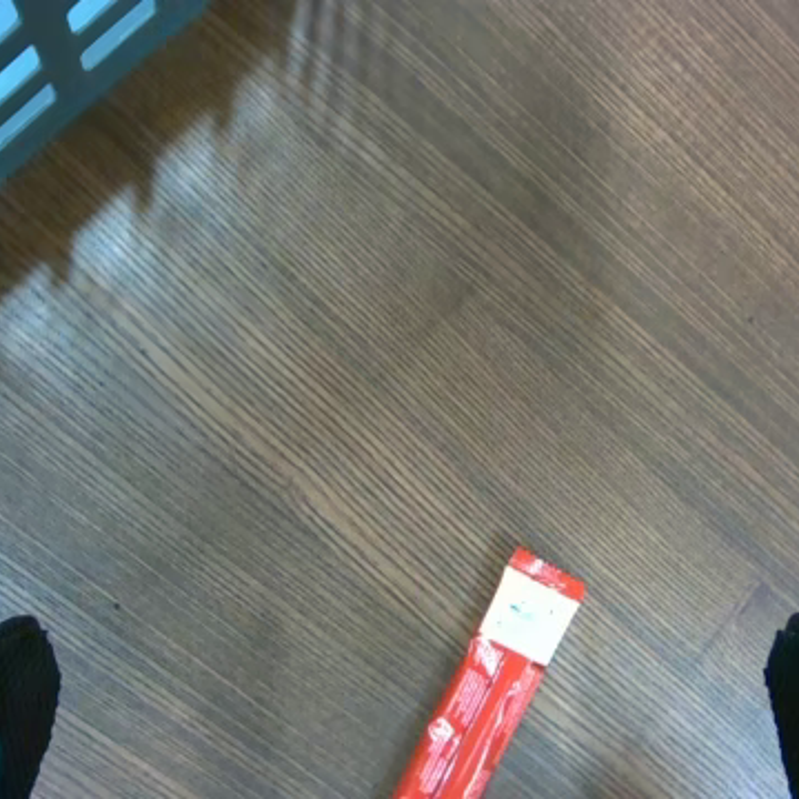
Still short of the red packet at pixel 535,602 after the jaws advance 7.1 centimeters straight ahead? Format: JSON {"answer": true}
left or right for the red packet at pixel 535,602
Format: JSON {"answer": "right"}
